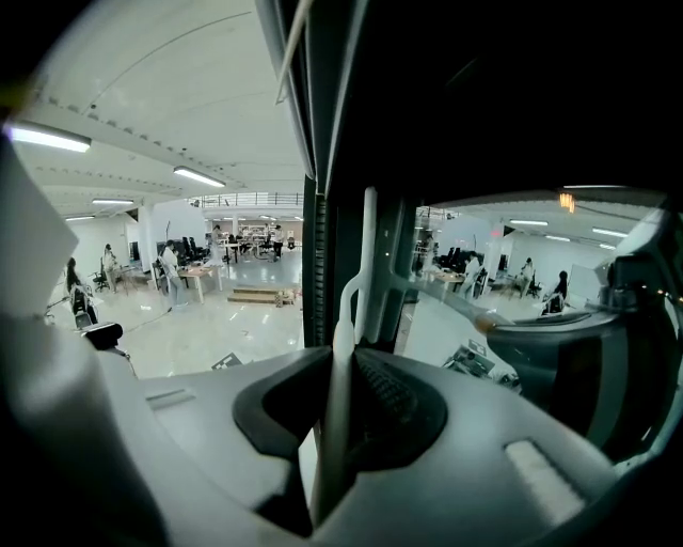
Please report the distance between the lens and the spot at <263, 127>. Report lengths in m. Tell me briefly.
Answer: In camera coordinates, the spot at <263, 127> has a depth of 1.328 meters.
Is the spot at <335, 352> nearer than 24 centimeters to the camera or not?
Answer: Yes
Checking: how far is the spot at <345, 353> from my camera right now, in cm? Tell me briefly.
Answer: Measured from the camera, the spot at <345, 353> is 10.5 centimeters away.
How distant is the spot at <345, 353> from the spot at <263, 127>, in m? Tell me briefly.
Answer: The distance separating the spot at <263, 127> and the spot at <345, 353> is roughly 2.207 meters.
